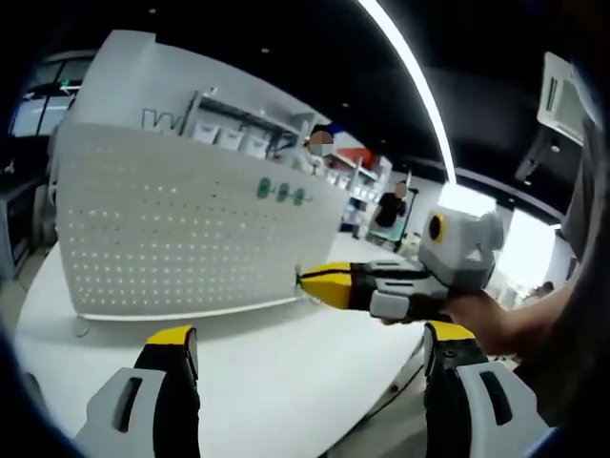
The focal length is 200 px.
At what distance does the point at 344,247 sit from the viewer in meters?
1.537

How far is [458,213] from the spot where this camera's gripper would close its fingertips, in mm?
145

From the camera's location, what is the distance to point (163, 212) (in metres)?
0.282

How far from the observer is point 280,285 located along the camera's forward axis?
551 mm

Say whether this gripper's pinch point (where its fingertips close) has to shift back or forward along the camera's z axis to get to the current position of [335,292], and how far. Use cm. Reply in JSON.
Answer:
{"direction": "forward", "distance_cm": 4.0}

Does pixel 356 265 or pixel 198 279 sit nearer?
pixel 356 265

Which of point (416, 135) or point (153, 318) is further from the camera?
point (416, 135)

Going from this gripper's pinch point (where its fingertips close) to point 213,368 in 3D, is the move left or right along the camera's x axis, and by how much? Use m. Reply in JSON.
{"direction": "left", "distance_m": 0.169}

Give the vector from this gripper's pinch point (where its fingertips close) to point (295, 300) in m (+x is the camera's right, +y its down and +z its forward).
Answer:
(-0.036, 0.162, 0.496)

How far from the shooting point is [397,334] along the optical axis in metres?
0.558

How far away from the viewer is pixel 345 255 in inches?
52.33

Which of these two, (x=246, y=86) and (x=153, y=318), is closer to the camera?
(x=153, y=318)

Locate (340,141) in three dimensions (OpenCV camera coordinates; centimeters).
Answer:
(70.5, -196.9, 403.3)

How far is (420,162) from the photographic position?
4.224m

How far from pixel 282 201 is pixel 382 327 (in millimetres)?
505

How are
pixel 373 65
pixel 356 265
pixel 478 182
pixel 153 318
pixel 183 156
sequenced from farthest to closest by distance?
pixel 478 182 > pixel 373 65 > pixel 153 318 > pixel 183 156 > pixel 356 265

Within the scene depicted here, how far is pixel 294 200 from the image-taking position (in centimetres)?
47.6

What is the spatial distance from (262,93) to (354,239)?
251.0 cm

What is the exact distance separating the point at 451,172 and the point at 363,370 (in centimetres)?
495.8

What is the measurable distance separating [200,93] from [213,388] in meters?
2.300

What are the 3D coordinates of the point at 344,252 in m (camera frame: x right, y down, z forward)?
(0.252, 0.133, 1.387)

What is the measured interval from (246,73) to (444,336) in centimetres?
332.2

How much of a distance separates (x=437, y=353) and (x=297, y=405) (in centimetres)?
32.0

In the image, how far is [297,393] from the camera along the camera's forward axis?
286 mm

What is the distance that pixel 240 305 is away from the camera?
47.6 cm

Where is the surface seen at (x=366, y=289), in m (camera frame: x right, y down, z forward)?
(0.048, 0.046, 0.156)

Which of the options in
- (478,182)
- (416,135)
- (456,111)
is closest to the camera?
(456,111)
